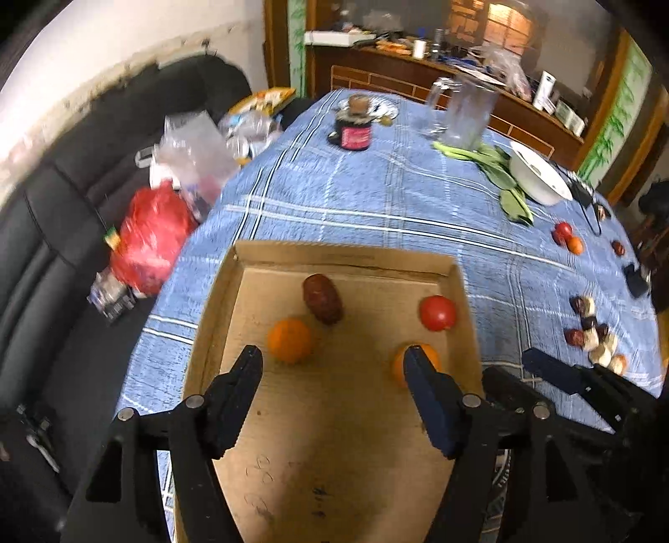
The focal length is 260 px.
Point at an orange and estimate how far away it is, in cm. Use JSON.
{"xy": [289, 340], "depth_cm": 17.9}
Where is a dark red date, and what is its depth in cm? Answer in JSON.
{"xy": [321, 298], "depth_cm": 20.3}
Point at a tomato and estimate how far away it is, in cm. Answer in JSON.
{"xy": [437, 313], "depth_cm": 20.0}
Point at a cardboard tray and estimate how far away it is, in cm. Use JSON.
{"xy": [246, 293], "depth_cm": 22.7}
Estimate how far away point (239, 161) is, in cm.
73.2
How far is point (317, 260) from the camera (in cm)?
22.5
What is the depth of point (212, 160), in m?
0.571
